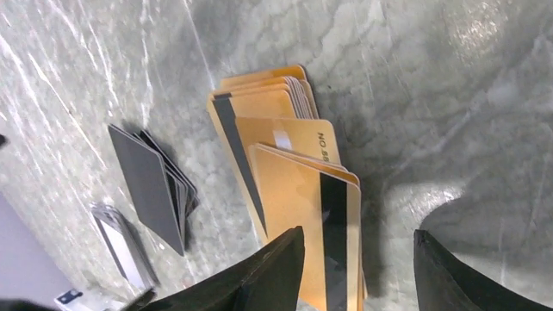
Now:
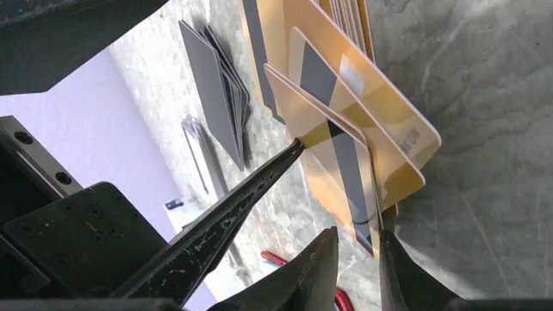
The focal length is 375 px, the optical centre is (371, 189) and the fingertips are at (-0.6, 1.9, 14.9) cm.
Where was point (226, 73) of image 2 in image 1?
[170, 172]
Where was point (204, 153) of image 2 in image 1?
[126, 241]
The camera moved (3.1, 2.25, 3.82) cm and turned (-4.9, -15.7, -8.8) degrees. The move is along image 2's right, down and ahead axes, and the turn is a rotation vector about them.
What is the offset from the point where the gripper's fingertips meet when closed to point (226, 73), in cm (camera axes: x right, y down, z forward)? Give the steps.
Same point in image 1: (170, 172)
Lens distortion: small
Without the rotation = (170, 172) rotated by (4.9, 15.7, 8.8) degrees = (293, 122)
Parallax in x = 293 − 226 = 67 px
Pixels from centre = 293 − 371 = -78 px
Depth = (focal length × move right − pixels from centre × move ahead) / parallax = (375 × 3.1 − (-78) × 3.82) / 67 = (1162.5 − (-297.96)) / 67 = 1460.46 / 67 = 21.8 cm
Right of the camera = (x − centre x) × depth / focal length = (226 − 371) × 21.8 / 375 = -8.4 cm
Down from the camera = (y − centre y) × depth / focal length = (73 − 189) × 21.8 / 375 = -6.7 cm
Offset = (right, down, depth) − fingertips = (-8.4, -6.7, 21.8) − (-0.6, 1.9, 14.9) = (-7.8, -8.6, 6.9) cm
Between the fingers? no
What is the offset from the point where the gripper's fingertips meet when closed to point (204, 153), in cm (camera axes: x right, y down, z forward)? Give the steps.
Same point in image 1: (126, 241)
Lens distortion: small
Without the rotation = (126, 241) rotated by (4.9, 15.7, 8.8) degrees = (251, 178)
Parallax in x = 251 − 204 = 47 px
Pixels from centre = 251 − 371 = -120 px
Depth = (focal length × move right − pixels from centre × move ahead) / parallax = (375 × 3.1 − (-120) × 3.82) / 47 = (1162.5 − (-458.4)) / 47 = 1620.9 / 47 = 34.5 cm
Right of the camera = (x − centre x) × depth / focal length = (204 − 371) × 34.5 / 375 = -15.4 cm
Down from the camera = (y − centre y) × depth / focal length = (153 − 189) × 34.5 / 375 = -3.3 cm
Offset = (right, down, depth) − fingertips = (-15.4, -3.3, 34.5) − (-0.6, 1.9, 14.9) = (-14.8, -5.2, 19.6) cm
Between the fingers? no
